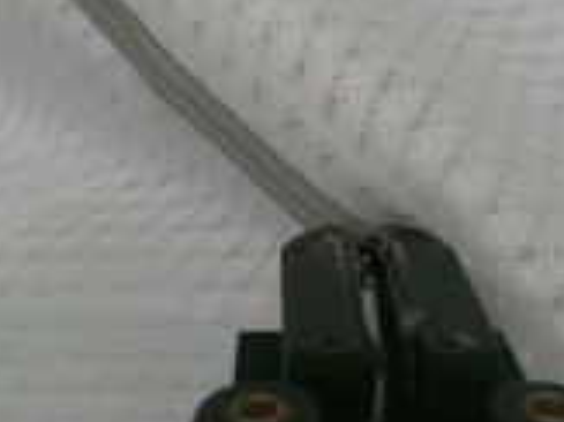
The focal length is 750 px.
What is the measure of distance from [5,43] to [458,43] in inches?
3.85

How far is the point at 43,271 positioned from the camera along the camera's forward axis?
14.6 cm

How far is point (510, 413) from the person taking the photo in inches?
2.75

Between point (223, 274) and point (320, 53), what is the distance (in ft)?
0.14

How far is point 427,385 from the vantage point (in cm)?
7.5

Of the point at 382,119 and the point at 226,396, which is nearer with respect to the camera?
the point at 226,396

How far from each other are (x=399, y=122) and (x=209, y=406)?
0.166ft

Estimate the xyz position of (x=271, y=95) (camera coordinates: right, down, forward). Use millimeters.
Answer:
(-1, -17, 115)

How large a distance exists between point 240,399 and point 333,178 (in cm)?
4.7

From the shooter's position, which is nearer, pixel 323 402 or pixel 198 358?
pixel 323 402

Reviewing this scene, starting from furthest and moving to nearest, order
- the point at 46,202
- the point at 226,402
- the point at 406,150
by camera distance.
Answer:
the point at 46,202, the point at 406,150, the point at 226,402

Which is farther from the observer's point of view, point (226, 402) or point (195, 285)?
point (195, 285)

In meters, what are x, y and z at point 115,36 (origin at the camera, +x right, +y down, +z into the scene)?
(-0.029, -0.031, 0.137)

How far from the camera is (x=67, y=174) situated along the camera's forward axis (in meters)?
0.16

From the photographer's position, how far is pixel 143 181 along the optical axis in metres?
0.14

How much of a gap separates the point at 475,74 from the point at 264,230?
0.160 ft

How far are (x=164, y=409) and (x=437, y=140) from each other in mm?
61

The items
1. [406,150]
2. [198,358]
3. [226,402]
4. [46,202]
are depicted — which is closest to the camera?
[226,402]

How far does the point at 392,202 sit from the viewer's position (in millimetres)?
106

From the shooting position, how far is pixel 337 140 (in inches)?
4.30

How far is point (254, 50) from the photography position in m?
0.12

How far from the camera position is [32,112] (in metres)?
0.17

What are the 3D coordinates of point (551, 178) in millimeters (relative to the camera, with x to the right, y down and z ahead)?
(46, -5, 125)
